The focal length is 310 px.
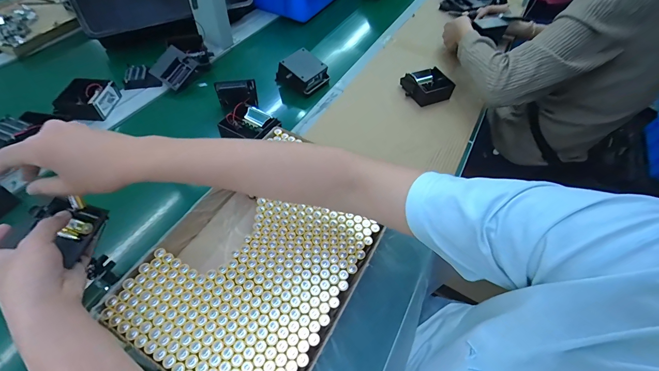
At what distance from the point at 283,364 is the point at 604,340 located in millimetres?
292

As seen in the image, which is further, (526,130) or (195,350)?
(526,130)

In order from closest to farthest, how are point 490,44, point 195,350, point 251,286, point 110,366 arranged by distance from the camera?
point 110,366, point 195,350, point 251,286, point 490,44

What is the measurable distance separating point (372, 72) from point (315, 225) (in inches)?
20.29

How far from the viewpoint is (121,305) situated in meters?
0.371

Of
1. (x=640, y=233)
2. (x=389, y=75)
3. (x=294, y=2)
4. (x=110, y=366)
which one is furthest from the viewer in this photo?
(x=294, y=2)

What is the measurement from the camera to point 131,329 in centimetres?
35.8

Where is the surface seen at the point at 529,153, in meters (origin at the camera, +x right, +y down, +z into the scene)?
(0.542, -0.088, 0.842)

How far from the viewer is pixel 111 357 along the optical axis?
311 mm

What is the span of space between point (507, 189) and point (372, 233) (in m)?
0.213

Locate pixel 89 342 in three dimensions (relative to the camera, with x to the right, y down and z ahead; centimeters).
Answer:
(-23.8, 15.5, 30.7)

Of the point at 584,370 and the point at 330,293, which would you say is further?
the point at 330,293

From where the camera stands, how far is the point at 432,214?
0.289 metres

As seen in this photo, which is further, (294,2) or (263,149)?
(294,2)

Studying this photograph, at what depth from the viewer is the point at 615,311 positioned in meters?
0.192

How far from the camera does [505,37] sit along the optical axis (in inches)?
35.71

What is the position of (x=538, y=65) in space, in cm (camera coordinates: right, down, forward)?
(40.0, -23.0, 59.4)

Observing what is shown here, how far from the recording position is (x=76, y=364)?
28.7 centimetres

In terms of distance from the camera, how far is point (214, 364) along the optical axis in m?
0.344

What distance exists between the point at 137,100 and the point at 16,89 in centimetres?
36.7

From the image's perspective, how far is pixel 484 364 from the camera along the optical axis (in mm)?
270

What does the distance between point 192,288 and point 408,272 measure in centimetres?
29.8

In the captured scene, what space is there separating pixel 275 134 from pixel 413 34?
24.98 inches
